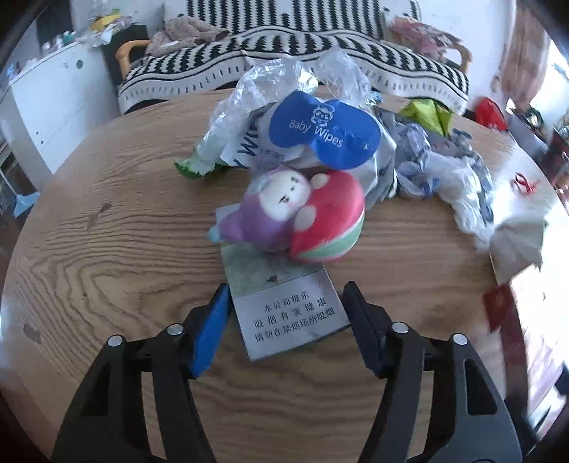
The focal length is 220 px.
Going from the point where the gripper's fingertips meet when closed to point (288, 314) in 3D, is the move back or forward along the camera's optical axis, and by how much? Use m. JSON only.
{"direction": "back", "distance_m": 0.022}

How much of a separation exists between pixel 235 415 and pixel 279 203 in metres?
0.116

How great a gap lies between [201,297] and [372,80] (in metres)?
0.909

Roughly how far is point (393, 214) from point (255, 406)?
16.3 centimetres

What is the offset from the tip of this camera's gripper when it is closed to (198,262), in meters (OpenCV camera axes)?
(-0.058, -0.014, 0.009)

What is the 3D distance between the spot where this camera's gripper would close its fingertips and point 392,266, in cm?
7.3

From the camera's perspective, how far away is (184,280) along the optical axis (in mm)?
132

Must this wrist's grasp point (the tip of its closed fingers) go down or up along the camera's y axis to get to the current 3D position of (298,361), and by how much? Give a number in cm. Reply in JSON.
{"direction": "down", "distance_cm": 3.6}

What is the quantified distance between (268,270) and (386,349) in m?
0.076

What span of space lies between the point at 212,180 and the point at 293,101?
0.103m

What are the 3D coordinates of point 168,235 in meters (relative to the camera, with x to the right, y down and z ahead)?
(-0.090, 0.003, 0.152)

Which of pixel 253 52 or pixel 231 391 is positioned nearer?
pixel 231 391

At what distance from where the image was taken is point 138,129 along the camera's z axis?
0.269 metres

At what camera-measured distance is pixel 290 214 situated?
0.100 meters

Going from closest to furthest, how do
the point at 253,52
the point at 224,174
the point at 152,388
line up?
1. the point at 152,388
2. the point at 224,174
3. the point at 253,52

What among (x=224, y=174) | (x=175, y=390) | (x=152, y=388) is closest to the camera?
(x=175, y=390)

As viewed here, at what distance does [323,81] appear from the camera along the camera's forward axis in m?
0.158

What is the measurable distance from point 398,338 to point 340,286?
61mm

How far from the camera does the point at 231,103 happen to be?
14.2cm

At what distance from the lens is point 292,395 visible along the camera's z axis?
93 mm

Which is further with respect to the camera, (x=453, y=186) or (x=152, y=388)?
(x=453, y=186)

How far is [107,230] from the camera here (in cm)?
15.7

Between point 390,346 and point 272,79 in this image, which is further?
point 272,79

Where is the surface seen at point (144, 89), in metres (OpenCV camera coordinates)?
(-0.598, -0.597, 0.635)

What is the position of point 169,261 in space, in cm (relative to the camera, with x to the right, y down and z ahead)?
(-8.3, 2.2, 14.0)

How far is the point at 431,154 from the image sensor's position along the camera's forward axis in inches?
6.17

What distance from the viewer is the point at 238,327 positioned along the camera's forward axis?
11.6cm
